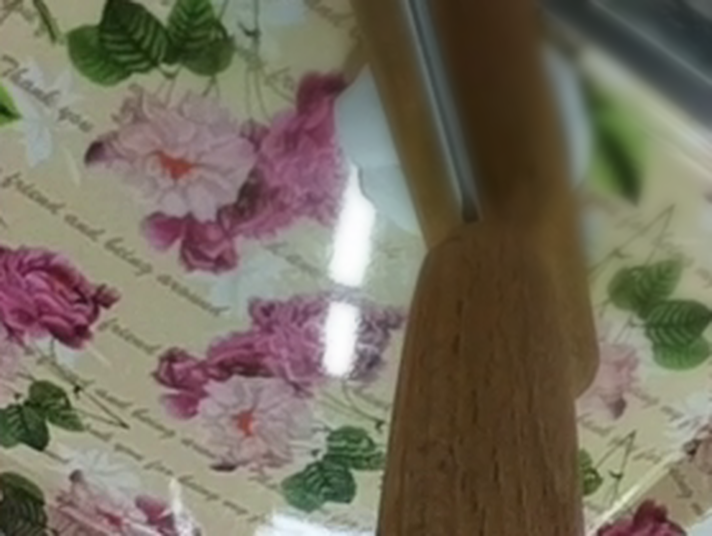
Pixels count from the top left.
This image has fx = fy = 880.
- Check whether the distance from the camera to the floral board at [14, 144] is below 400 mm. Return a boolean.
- true
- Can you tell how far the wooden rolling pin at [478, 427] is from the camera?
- 103 mm
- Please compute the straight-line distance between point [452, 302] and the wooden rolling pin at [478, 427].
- 24 mm
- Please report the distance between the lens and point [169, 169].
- 196 mm
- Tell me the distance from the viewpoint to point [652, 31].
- 169 mm
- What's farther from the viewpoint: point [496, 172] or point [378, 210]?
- point [378, 210]
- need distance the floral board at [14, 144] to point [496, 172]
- 120 mm
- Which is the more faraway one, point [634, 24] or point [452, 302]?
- point [634, 24]
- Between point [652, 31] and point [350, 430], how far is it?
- 127 mm
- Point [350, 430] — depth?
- 232 mm
